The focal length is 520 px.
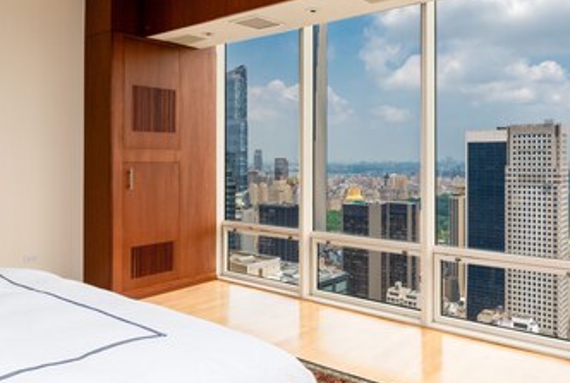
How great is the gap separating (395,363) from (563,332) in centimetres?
118

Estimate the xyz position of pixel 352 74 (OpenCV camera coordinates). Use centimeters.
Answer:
(63, -107, 464)

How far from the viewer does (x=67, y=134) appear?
199 inches

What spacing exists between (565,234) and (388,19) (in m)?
2.24

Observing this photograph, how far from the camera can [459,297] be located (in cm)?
396

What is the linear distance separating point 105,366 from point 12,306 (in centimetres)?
85

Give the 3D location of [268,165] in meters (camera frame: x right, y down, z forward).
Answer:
(-0.15, -0.28, 5.44)

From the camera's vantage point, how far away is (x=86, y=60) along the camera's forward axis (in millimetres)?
5080

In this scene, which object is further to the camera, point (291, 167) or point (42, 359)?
point (291, 167)

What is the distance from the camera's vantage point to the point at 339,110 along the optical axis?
4766 mm

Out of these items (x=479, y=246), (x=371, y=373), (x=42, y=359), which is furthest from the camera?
(x=479, y=246)

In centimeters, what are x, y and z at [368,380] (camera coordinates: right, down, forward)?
(51, 112, 315)

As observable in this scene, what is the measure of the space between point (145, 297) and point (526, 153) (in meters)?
3.65

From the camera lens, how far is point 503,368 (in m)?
3.22

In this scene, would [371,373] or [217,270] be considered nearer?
[371,373]

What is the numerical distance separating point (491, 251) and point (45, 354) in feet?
9.97

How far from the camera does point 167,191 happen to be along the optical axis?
208 inches

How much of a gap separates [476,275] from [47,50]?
4.19 meters

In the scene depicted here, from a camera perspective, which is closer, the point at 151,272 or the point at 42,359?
the point at 42,359

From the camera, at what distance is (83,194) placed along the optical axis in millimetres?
5192

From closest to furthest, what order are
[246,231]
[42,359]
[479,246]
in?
[42,359], [479,246], [246,231]

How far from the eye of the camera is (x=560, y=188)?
3.41 m

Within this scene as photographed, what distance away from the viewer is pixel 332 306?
4688mm
